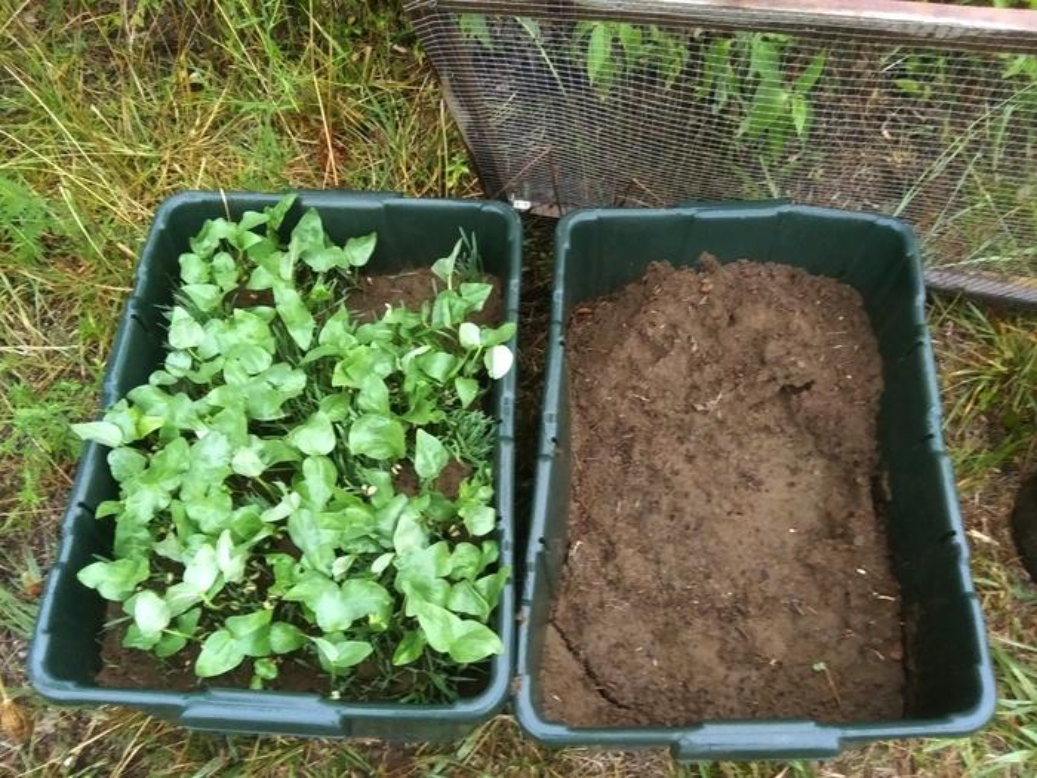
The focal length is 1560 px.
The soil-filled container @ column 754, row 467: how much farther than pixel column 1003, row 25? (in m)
approx. 0.24 m
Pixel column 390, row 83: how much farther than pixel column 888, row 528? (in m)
approx. 0.32 m
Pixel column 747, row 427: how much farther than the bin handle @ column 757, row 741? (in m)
approx. 0.23 m
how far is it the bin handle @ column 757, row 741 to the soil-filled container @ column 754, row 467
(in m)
approx. 0.32 m
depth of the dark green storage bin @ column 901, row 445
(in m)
approx. 1.54 m
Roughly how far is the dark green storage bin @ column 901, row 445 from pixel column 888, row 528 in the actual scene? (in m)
approx. 0.08 m
